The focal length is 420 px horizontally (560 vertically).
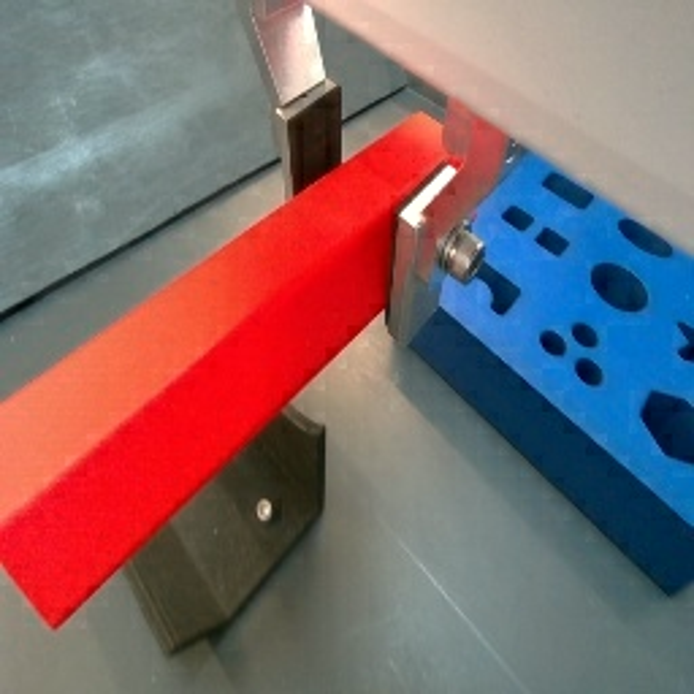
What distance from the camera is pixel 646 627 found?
0.822ft

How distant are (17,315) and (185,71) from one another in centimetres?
23.6

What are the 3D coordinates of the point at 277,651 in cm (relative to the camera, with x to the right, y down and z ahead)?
(-3.5, 12.9, 23.6)

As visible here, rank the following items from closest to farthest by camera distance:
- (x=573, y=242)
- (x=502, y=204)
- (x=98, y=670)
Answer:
1. (x=98, y=670)
2. (x=573, y=242)
3. (x=502, y=204)

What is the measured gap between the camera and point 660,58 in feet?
0.179

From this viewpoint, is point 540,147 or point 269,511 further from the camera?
point 269,511

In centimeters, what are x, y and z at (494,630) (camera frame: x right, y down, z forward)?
(9.1, 12.5, 24.6)

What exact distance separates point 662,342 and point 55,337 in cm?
46.3

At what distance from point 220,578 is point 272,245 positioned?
0.187 m

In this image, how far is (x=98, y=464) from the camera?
85 millimetres

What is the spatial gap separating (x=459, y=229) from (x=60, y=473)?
0.109 m

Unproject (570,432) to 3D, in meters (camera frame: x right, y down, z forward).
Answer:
(0.146, 0.041, 0.266)

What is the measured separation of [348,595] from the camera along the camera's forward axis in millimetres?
253

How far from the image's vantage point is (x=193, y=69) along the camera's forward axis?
1.422ft

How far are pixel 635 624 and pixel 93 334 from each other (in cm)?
41.2

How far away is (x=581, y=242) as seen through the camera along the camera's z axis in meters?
0.352

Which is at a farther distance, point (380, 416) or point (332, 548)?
point (380, 416)

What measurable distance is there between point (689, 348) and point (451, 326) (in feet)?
0.580

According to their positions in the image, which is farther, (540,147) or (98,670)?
(98,670)

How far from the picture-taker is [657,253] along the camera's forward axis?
364mm

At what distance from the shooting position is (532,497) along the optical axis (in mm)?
289

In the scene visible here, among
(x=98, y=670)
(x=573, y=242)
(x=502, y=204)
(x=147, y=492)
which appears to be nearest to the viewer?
(x=147, y=492)

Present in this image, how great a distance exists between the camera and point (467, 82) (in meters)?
0.076
